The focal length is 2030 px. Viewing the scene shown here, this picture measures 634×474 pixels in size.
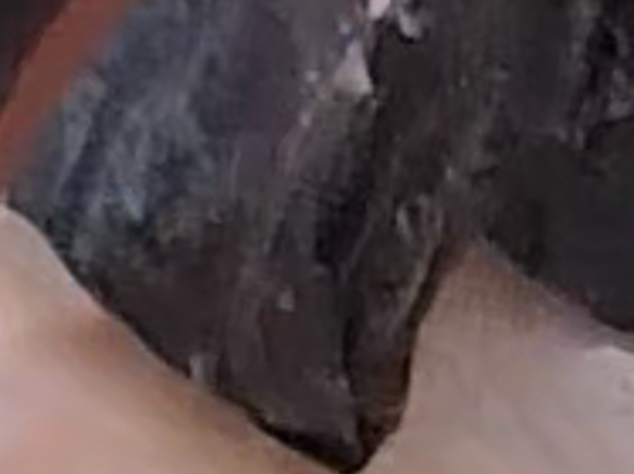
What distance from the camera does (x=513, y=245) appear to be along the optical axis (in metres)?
0.60

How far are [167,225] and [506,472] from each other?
12.4 centimetres

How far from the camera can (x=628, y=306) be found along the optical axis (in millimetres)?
596

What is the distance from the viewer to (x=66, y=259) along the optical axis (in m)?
0.62

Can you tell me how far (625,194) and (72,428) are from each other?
17.9 cm

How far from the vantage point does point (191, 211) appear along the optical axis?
1.971ft

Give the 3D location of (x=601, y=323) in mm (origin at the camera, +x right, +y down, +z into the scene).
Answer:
(85, 26, 602)

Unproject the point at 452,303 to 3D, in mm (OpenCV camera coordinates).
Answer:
(41, 20, 609)

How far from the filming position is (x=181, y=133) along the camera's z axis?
0.59m

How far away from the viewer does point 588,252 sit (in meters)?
0.59

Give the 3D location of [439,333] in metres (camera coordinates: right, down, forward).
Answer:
(0.037, 0.029, 0.609)

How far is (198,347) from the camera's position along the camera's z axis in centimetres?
59.5

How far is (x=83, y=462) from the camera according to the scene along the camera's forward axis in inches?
23.90

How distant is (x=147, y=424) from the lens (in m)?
0.61
